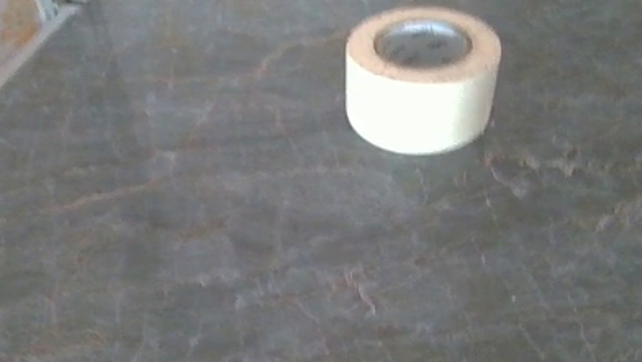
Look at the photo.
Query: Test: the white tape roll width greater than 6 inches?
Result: no
